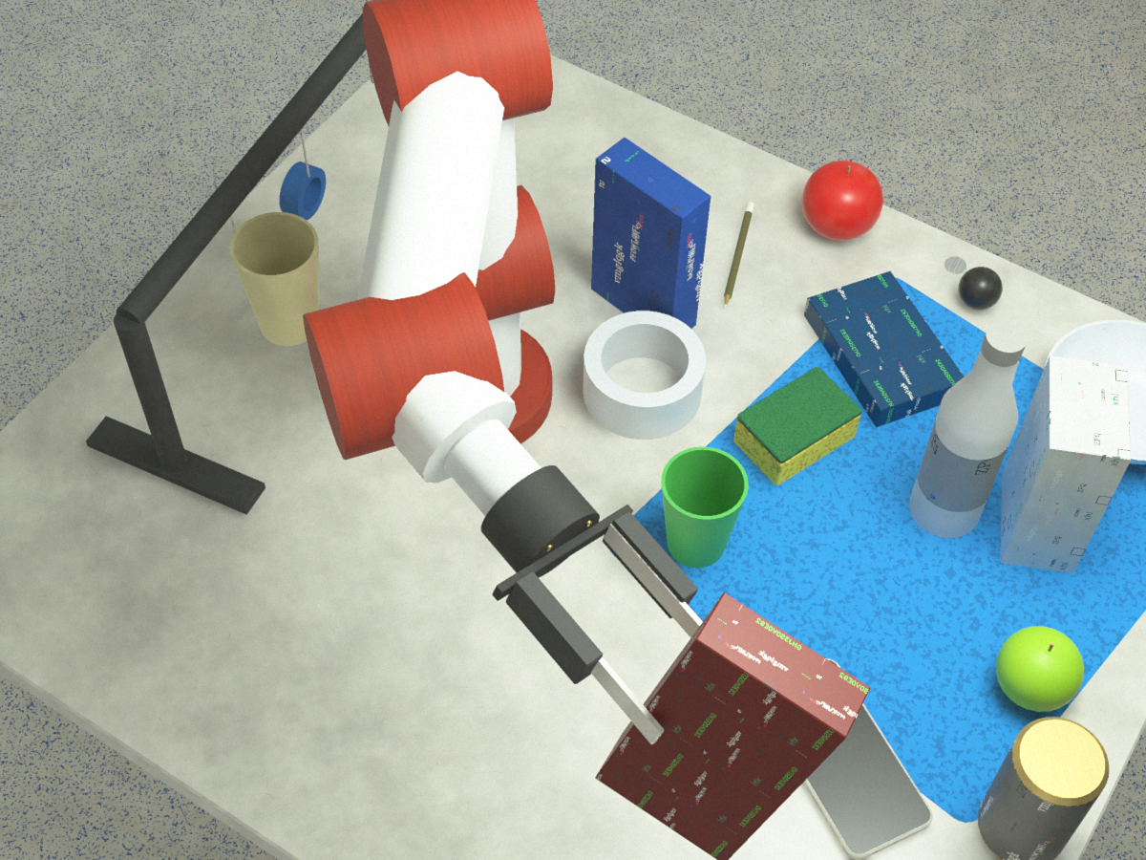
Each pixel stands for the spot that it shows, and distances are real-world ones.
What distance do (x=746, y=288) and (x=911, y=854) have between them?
1.818 ft

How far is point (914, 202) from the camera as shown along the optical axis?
253.3 centimetres

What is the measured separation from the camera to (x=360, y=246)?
5.126 ft

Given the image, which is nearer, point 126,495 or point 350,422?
point 350,422

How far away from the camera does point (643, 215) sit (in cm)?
139.6

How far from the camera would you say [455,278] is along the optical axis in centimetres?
106.8

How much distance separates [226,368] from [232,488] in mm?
139

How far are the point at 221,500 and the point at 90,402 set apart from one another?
168 millimetres

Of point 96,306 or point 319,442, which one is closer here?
point 319,442

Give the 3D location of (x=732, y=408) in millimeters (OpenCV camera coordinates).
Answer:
(140, -19, 1457)

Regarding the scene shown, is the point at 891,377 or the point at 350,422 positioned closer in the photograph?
the point at 350,422

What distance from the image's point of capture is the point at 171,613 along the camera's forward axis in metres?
1.330

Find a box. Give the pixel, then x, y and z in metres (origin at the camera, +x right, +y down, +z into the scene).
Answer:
(733, 729), at (0.092, 0.171, 0.944)

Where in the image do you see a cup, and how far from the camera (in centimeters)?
(701, 494), 136.1 centimeters

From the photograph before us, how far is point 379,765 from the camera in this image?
4.122 feet

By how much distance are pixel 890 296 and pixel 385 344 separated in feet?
2.046

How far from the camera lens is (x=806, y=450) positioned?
139.2cm

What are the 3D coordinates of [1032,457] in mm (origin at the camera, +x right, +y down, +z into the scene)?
(360, 21, 1293)

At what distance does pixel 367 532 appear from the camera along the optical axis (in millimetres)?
1377
